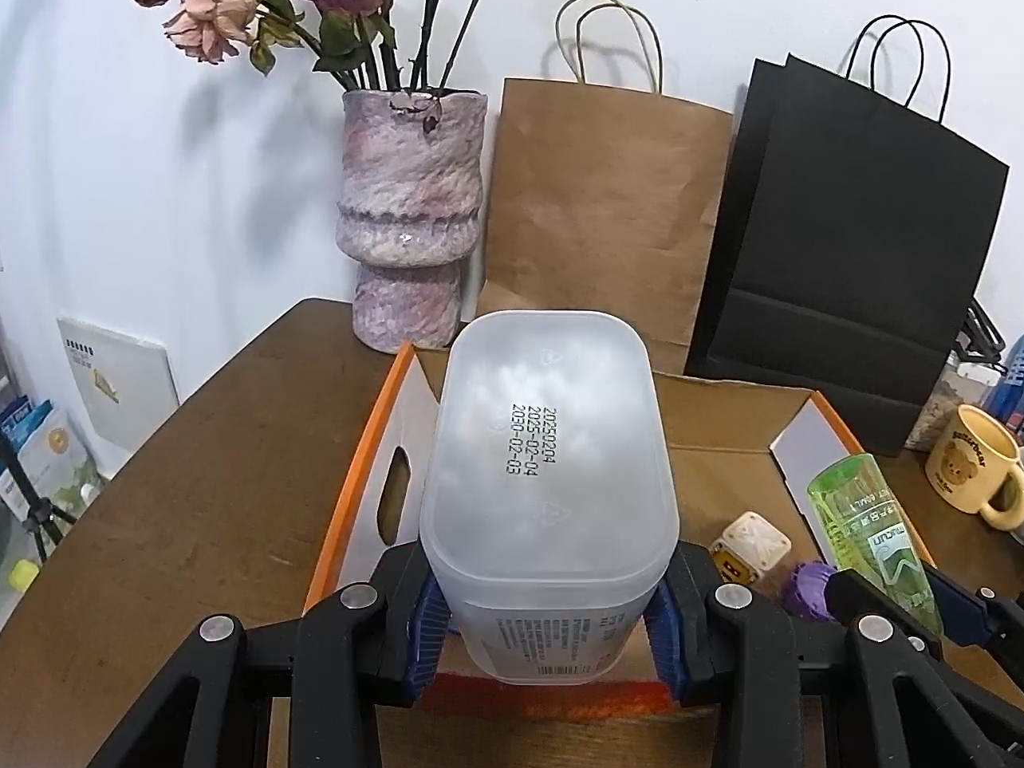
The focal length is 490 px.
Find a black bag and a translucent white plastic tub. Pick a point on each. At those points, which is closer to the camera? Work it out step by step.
Black bag: at (852, 253), depth ≈ 33.5 cm
Translucent white plastic tub: at (545, 460), depth ≈ 7.6 cm
Compare the depths: 7.6 < 33.5
Closer: translucent white plastic tub
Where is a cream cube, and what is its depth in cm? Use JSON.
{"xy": [752, 548], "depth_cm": 25.9}
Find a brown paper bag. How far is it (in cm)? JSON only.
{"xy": [604, 213], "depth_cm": 39.5}
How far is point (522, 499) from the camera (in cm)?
7.2
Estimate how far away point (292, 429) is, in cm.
33.6
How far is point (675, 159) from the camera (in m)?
0.367
